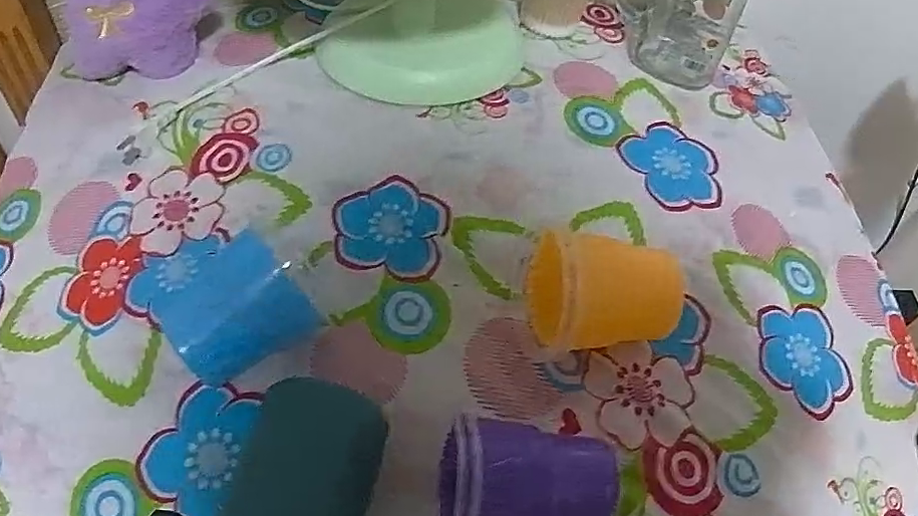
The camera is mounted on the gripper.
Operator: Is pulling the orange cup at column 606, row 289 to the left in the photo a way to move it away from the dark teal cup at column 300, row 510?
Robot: no
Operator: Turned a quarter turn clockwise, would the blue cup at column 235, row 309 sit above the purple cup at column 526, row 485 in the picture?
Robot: yes
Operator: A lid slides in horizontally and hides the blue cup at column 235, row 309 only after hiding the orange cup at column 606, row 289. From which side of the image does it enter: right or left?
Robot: right
